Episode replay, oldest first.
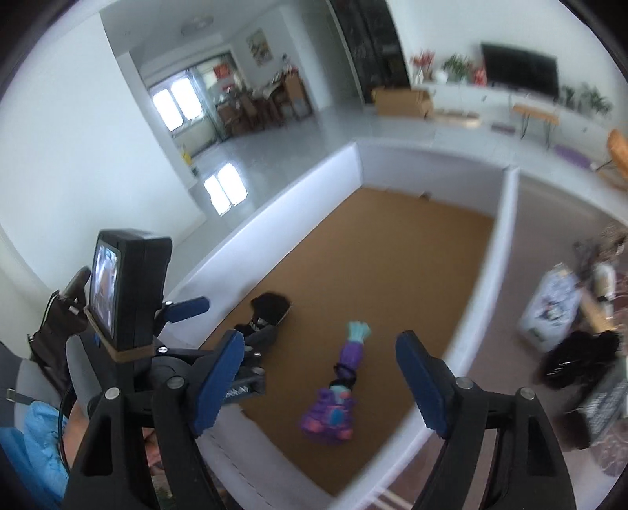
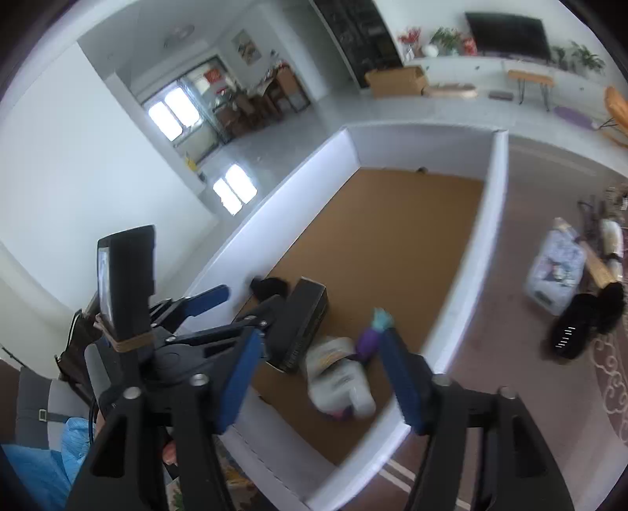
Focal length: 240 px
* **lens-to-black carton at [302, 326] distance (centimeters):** 22
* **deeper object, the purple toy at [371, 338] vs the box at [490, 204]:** purple toy
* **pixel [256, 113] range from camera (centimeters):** 367
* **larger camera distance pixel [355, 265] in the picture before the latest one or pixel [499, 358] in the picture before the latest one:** pixel [355, 265] in the picture before the latest one
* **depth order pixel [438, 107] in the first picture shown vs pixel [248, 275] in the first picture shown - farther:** pixel [438, 107] in the first picture shown
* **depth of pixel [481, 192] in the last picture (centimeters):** 29
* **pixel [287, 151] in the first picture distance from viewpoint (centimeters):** 254
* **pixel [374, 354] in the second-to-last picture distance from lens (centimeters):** 24
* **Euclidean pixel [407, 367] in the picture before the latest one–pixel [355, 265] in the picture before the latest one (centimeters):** 24
